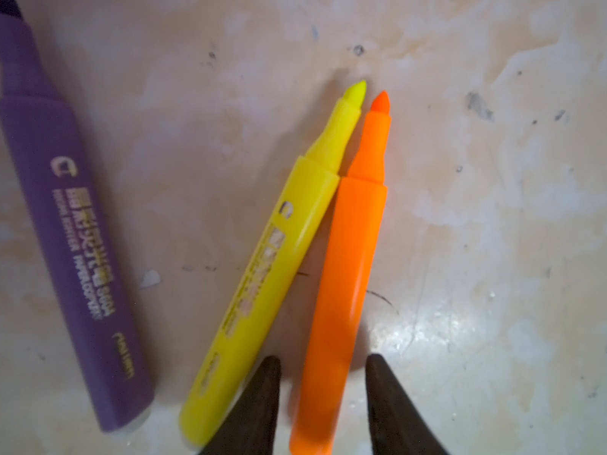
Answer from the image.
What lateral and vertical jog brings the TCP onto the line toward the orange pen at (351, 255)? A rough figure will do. Right by 1 cm; up by 5 cm
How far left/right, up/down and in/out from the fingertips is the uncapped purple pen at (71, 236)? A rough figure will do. Left by 7 cm; up by 5 cm; forward by 0 cm
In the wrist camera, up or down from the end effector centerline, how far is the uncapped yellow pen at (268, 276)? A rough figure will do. Up by 4 cm
